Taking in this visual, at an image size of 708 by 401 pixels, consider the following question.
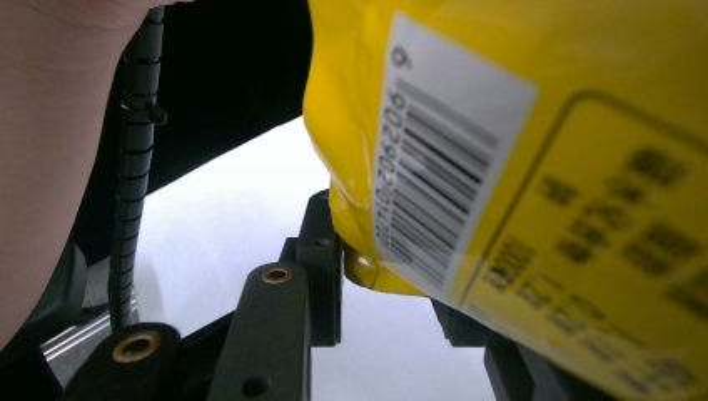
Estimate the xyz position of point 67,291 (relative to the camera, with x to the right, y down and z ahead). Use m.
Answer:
(-0.182, 0.058, 0.230)

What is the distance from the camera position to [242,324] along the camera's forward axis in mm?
59

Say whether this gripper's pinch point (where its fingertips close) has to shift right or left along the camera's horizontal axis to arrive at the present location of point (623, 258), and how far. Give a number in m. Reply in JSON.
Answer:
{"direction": "right", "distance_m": 0.024}

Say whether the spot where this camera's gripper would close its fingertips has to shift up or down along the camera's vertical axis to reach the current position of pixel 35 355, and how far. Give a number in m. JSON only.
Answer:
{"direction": "down", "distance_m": 0.111}

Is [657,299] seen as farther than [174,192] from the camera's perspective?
No

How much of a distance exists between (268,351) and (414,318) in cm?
17.9

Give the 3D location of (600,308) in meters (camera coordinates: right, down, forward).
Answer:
(0.029, 0.012, 0.042)

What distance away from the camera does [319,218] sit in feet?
0.31

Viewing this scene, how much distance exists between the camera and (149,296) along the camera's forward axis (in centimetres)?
28.1

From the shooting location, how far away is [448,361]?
7.78 inches

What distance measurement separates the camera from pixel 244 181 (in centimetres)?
35.1

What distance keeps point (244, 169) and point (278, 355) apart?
1.078 ft

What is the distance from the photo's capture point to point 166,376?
0.05 m

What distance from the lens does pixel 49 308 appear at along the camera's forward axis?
21.6cm

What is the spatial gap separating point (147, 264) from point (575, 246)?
1.099 ft

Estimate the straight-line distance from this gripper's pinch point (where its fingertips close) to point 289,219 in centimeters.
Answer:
19.9

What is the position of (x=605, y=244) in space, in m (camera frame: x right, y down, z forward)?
(0.026, 0.005, 0.038)

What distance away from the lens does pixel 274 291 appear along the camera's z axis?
0.221 feet

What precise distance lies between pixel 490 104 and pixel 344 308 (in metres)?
0.21

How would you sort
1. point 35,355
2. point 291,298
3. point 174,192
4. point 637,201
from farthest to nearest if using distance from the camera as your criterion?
point 174,192 → point 35,355 → point 291,298 → point 637,201

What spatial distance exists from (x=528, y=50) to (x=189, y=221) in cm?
33.7

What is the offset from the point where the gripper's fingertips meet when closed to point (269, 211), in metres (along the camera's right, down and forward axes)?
(-0.081, 0.003, 0.202)

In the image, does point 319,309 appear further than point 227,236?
No

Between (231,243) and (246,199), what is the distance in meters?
0.05

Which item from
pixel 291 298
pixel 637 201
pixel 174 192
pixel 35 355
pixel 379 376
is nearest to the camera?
pixel 637 201

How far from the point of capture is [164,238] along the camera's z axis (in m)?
0.32

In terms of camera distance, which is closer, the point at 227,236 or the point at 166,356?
the point at 166,356
